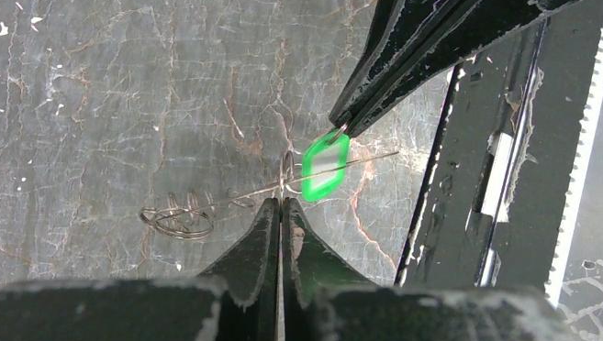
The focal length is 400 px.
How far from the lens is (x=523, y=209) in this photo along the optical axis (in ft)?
1.071

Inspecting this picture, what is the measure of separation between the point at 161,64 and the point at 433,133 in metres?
0.224

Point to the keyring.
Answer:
(177,219)

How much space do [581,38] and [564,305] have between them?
8.91 inches

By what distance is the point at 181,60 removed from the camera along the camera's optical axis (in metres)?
0.306

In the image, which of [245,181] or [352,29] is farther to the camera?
[352,29]

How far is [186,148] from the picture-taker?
30.1cm

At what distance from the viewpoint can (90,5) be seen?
301 millimetres

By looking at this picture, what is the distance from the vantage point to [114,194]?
291 mm

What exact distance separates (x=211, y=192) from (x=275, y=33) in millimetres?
138

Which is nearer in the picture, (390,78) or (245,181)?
(390,78)

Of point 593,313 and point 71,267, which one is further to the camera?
point 593,313

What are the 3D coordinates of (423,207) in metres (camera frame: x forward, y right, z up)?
(0.320, 0.096, -0.029)

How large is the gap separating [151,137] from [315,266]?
0.810 feet

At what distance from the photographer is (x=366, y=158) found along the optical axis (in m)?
0.317

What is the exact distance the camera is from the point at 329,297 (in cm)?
3.5

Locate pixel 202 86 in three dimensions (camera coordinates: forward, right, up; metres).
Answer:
(0.306, -0.078, 0.066)

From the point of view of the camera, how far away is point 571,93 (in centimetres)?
34.1
